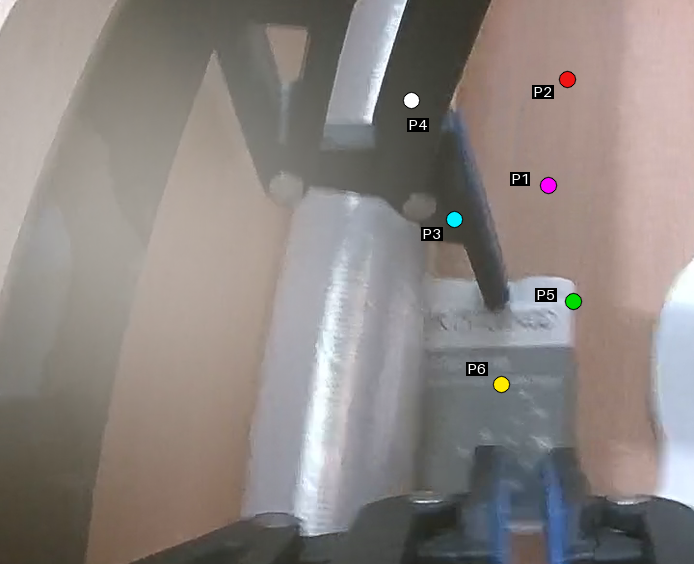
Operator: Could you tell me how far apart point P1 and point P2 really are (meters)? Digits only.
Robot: 0.040
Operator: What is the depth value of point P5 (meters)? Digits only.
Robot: 0.187
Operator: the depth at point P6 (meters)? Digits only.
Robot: 0.176
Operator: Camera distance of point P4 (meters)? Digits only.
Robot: 0.136
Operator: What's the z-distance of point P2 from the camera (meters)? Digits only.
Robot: 0.216
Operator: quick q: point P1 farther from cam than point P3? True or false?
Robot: true
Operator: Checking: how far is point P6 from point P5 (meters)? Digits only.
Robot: 0.033
